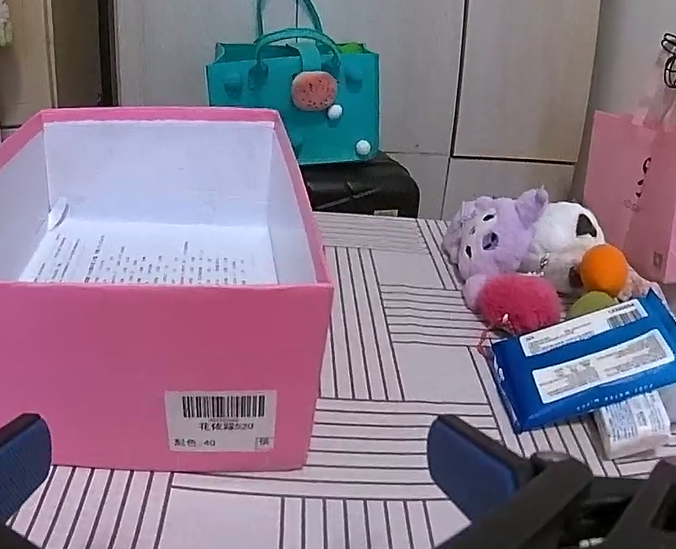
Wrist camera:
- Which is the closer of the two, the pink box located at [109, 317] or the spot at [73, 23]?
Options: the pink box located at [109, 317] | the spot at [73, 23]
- the pink box located at [109, 317]
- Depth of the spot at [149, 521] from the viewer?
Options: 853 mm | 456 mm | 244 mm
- 244 mm
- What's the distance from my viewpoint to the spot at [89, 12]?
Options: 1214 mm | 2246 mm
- 1214 mm
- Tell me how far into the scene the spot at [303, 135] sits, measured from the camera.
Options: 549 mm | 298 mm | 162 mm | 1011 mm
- 1011 mm
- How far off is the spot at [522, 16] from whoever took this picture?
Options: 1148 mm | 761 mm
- 1148 mm
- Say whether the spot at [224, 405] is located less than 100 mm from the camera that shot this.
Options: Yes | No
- No
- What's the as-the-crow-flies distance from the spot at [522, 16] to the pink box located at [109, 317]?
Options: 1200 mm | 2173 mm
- 1200 mm
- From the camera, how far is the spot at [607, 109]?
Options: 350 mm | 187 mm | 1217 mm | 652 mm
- 1217 mm
